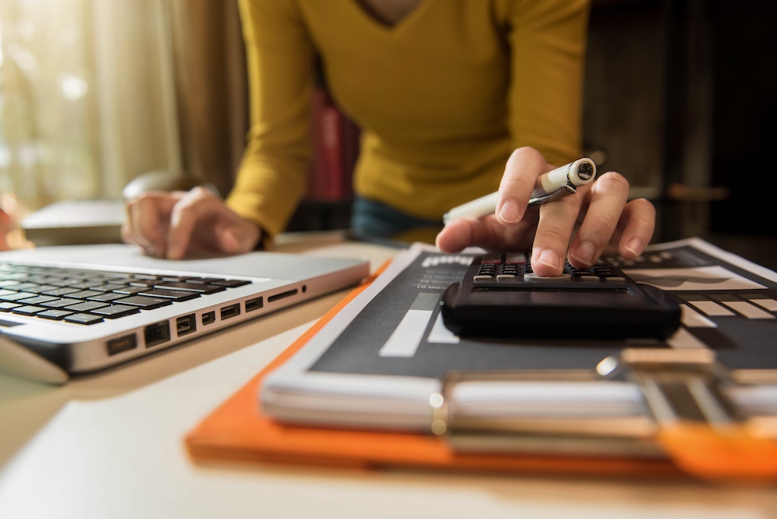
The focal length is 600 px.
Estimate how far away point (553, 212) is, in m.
0.243
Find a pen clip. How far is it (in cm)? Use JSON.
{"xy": [553, 195], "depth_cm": 24.0}
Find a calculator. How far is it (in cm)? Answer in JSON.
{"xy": [554, 301], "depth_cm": 18.1}
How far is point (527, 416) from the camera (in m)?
0.137
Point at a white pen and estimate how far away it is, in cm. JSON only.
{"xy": [541, 189], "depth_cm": 24.6}
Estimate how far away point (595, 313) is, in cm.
17.5
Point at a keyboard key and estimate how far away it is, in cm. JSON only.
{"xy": [191, 287], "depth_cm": 24.6}
